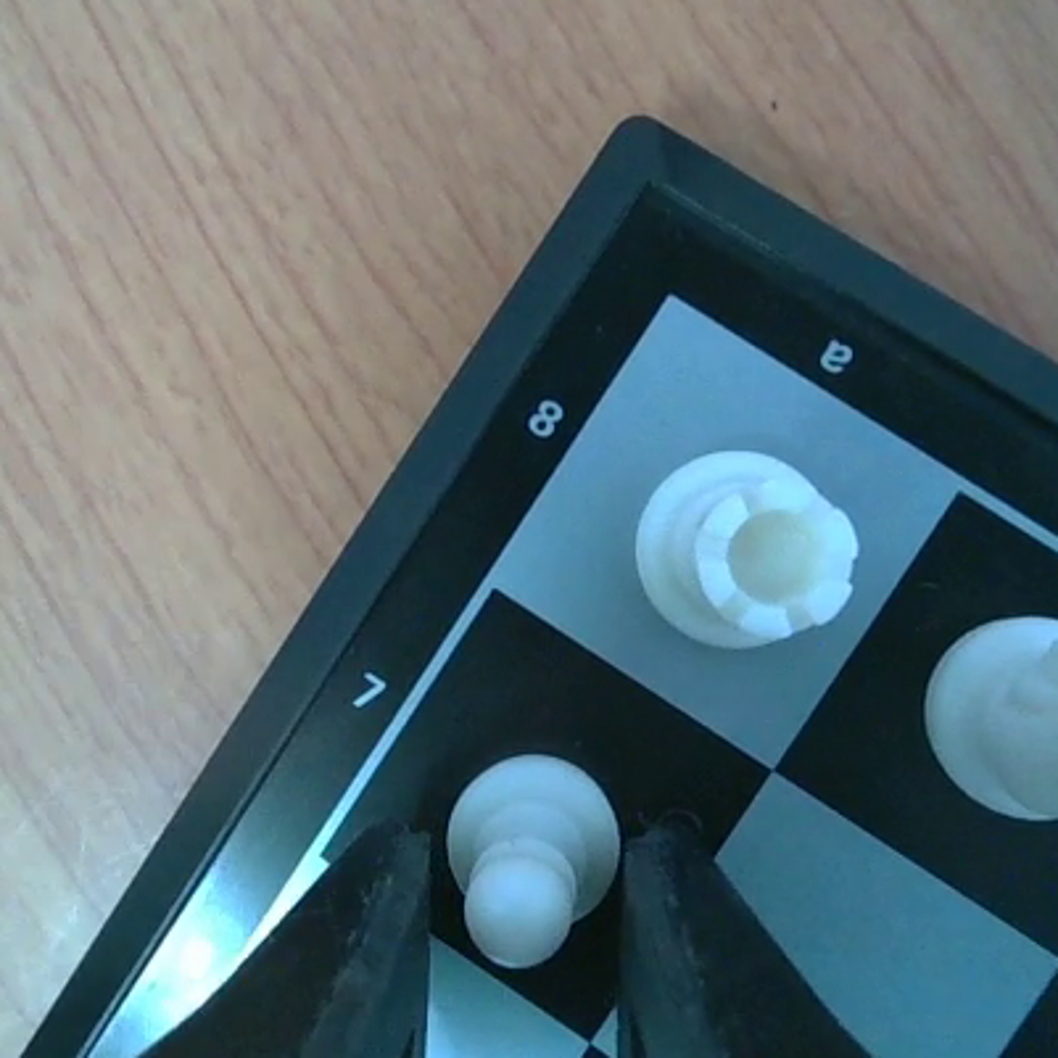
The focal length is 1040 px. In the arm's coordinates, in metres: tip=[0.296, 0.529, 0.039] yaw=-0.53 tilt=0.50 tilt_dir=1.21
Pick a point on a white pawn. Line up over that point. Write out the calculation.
White pawn: at (531, 832)
Spot straight below the gripper: (535, 879)
Error right in the picture ≈ 0.000 m
Error up in the picture ≈ 0.006 m
Picture right, in the arm's axes = (cos(yaw), sin(yaw)) = (cos(-0.53), sin(-0.53)) = (0.863, -0.506)
Picture up, in the arm's axes = (-sin(yaw), cos(yaw)) = (0.506, 0.863)
Move = error right · picture right + error up · picture up = 0.000 · (0.863, -0.506) + 0.006 · (0.506, 0.863) = (0.003, 0.005) m
Target = tip + move = (0.296, 0.529) + (0.003, 0.005) = (0.299, 0.534) m
Length of the move = √(0.003² + 0.005²) = 0.006 m
Lined up before the move (within 0.02 m)? 0.006 < 0.02, so yes
